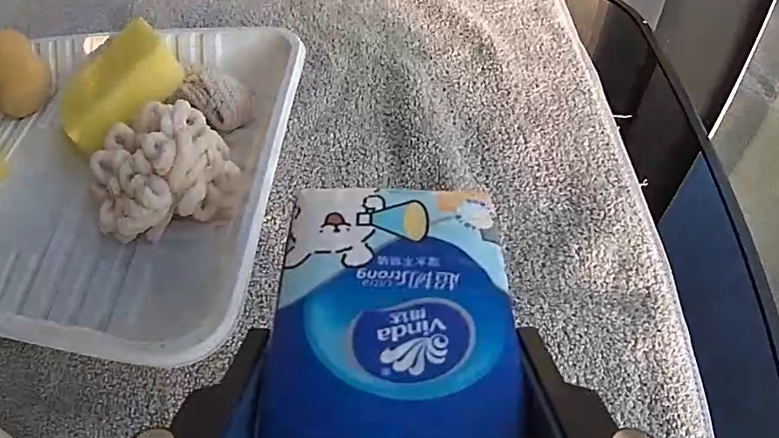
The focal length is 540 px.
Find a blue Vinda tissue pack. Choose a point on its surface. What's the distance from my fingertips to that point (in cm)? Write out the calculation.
Where the fingertips would meet: pixel (395, 352), depth ≈ 12.9 cm
Blue Vinda tissue pack: pixel (391, 371), depth ≈ 9.4 cm
Forward = object depth − fingertip depth = 9.4 − 12.9 = -3.5 cm
Right of the fingertips ≈ -0.1 cm
Down from the fingertips ≈ -0.6 cm
Total distance = √(forward² + right² + down²) = √((-3.5)² + (-0.1)² + (-0.6)²) = 3.6 cm
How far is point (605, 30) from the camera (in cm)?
38.2
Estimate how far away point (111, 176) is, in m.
0.21
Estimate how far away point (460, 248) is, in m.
0.12
